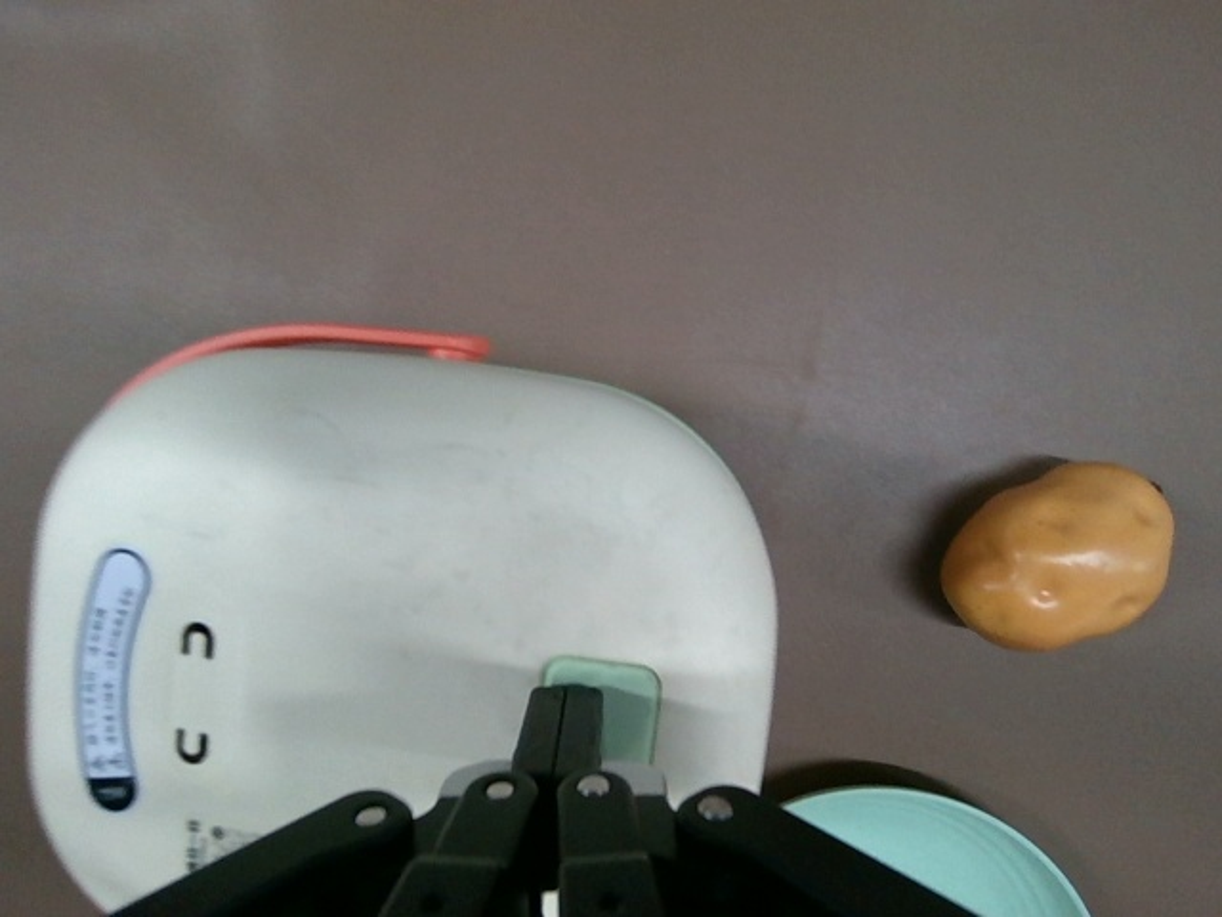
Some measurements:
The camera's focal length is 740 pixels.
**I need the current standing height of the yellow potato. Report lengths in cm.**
5.4 cm

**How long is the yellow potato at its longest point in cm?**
8.8 cm

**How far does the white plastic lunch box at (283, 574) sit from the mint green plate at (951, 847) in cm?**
31.9 cm

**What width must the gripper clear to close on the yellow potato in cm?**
6.3 cm

